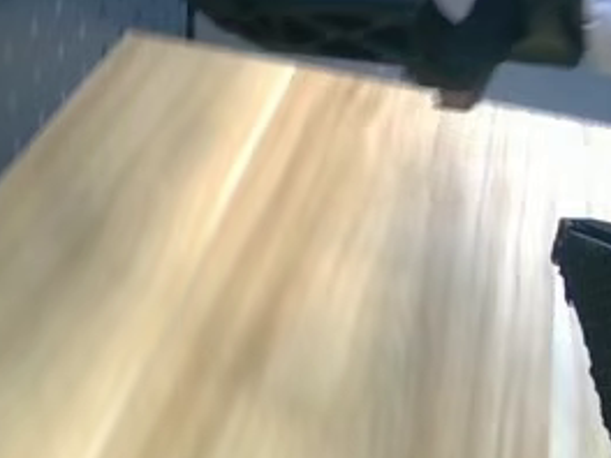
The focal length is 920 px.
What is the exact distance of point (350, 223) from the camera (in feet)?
1.312

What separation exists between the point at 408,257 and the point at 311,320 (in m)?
0.057

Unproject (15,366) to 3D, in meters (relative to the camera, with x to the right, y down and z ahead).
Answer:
(-0.102, 0.049, 0.315)

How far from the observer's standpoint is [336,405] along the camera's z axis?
0.320 m

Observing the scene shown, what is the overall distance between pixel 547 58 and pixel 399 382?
142 mm

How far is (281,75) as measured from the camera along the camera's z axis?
49.3 centimetres

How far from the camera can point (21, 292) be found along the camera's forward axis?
1.126 feet

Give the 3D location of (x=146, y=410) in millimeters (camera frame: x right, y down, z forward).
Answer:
(-54, 61, 309)

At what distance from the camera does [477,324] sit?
0.358 meters

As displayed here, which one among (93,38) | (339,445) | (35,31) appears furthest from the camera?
(93,38)

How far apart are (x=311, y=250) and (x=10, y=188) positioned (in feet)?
0.439

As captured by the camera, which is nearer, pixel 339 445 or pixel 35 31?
pixel 339 445

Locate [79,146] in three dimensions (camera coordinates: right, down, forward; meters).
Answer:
(-0.106, -0.038, 0.422)

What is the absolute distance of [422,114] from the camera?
47.4cm

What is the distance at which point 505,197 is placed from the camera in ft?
1.388

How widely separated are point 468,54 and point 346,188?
0.198 meters

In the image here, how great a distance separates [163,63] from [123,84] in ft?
0.102

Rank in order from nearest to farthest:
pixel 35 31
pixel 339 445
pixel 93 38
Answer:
pixel 339 445 < pixel 35 31 < pixel 93 38

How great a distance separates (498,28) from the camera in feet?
0.739

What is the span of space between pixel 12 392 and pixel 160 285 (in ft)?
0.242

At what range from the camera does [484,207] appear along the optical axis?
1.369 feet

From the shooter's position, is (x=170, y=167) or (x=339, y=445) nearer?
(x=339, y=445)
